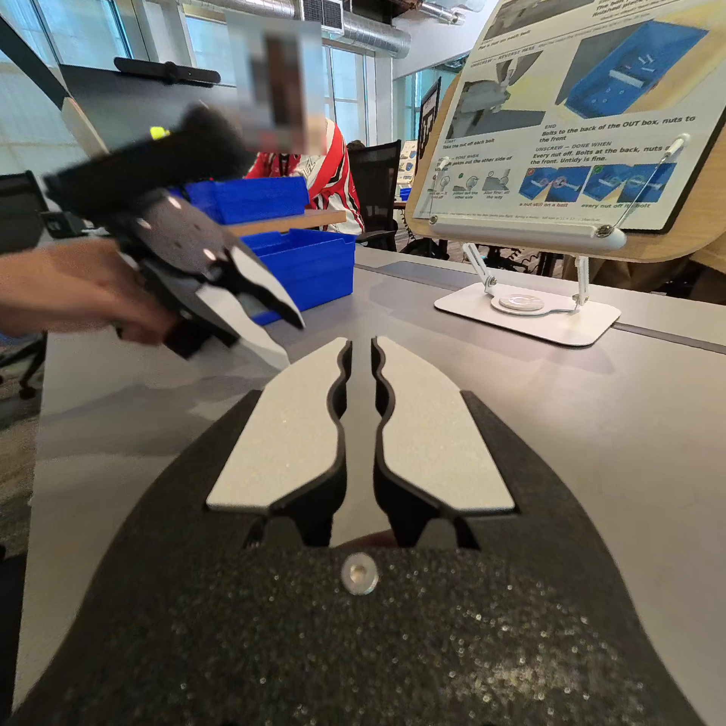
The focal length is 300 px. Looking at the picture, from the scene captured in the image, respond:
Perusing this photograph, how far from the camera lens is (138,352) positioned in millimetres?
419

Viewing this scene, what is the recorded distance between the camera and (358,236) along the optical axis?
142.5cm

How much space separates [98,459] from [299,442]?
275 mm

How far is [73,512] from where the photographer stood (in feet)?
0.692

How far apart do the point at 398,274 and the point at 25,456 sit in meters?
1.702

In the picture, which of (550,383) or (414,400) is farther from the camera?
(550,383)

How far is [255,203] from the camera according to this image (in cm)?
85.3

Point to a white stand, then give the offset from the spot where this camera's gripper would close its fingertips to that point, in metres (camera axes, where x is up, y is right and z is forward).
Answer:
(526, 314), offset (0.059, 0.233, 0.290)

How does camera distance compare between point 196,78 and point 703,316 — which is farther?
point 196,78

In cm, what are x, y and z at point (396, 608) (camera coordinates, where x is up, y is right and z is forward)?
(-3.7, 0.5, 4.5)

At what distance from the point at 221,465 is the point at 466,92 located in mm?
538

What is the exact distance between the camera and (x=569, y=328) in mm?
396

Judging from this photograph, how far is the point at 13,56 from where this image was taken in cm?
83.8

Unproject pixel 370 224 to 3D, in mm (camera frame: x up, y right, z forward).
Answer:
(801, 43, 1765)

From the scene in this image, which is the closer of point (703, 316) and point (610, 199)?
point (610, 199)

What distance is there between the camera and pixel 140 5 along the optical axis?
3.229 m

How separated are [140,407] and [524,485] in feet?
1.181

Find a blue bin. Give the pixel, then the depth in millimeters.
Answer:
[310,267], 484 millimeters

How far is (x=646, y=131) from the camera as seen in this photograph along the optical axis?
278mm
